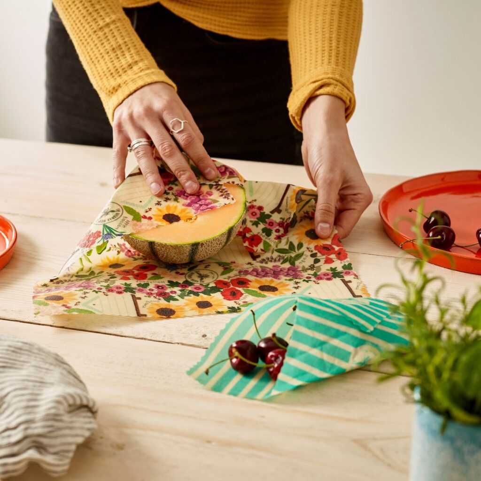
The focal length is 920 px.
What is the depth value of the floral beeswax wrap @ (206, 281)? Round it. Approximately 1.01 meters.
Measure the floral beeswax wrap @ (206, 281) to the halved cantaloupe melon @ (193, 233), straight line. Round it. That's roughly 0.06 meters.
